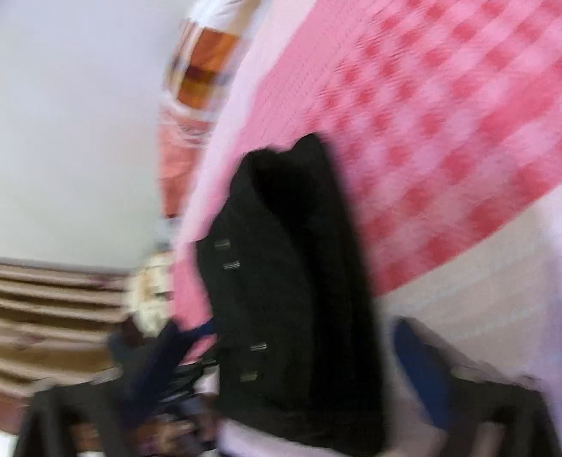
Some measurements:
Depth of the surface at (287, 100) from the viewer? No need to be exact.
Depth: 25 centimeters.
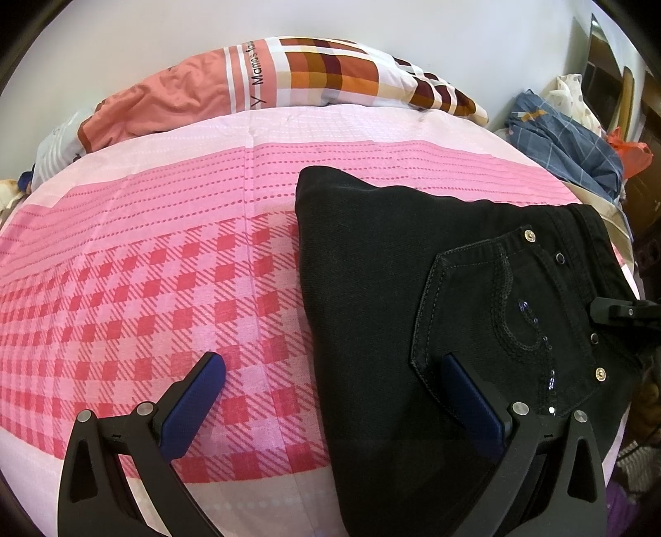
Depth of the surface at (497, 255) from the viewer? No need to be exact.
Depth: 13 centimeters.
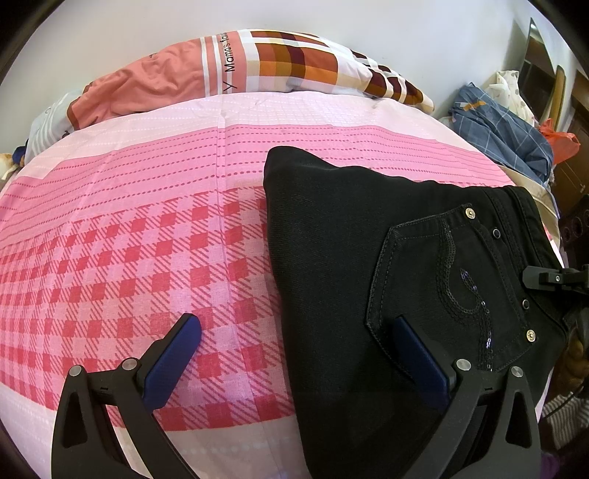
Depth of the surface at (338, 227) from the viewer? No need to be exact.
Depth: 13 centimeters.
